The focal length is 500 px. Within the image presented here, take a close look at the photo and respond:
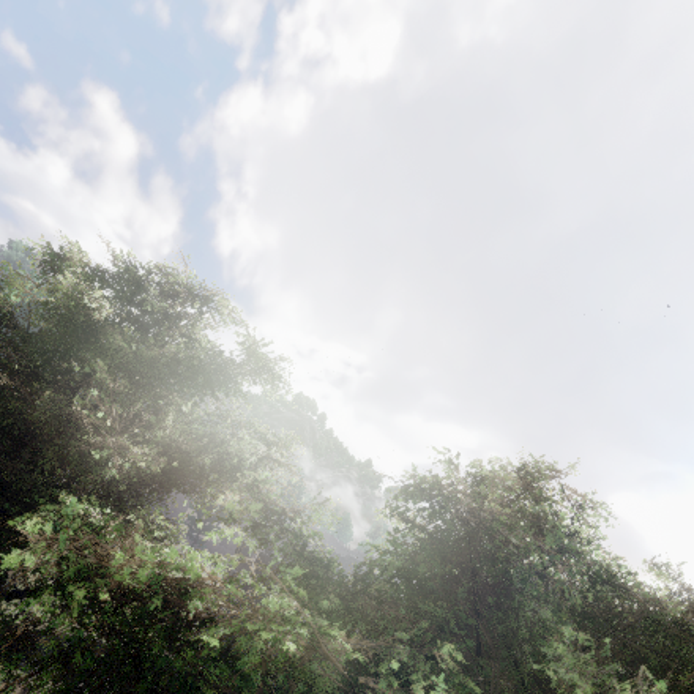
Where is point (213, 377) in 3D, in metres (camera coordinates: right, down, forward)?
(-2.43, 0.60, 9.02)

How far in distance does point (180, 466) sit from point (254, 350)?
114 inches

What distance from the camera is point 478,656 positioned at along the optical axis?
3.54 m

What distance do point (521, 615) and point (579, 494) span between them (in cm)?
484

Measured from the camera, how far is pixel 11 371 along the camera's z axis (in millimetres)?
8685

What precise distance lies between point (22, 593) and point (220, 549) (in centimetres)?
3780

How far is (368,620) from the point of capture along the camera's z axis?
131 inches

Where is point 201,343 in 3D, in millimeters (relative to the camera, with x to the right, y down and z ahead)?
(-2846, -26, 9698)

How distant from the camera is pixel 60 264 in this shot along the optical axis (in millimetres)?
10468

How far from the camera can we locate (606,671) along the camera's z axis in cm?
293

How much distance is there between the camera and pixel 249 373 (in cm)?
938

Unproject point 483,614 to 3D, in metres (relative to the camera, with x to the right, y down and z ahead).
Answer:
(1.06, 2.11, 3.82)

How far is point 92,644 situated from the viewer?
144 inches

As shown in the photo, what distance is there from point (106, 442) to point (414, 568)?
462 centimetres

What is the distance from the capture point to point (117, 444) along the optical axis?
6.60m

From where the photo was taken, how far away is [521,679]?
12.7 feet
